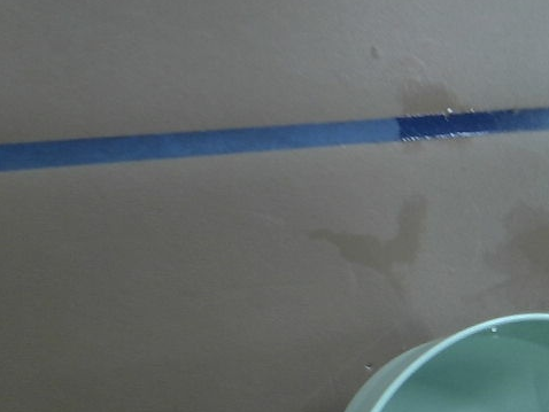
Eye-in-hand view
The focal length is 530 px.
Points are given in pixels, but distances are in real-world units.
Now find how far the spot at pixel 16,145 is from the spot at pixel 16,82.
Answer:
2.3 cm
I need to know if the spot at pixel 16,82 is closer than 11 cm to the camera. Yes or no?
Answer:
No
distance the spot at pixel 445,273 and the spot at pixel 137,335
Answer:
12.5 cm
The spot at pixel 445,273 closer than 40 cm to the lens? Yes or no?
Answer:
Yes
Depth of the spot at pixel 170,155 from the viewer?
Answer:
20.4 cm
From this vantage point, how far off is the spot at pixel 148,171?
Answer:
20.2 cm
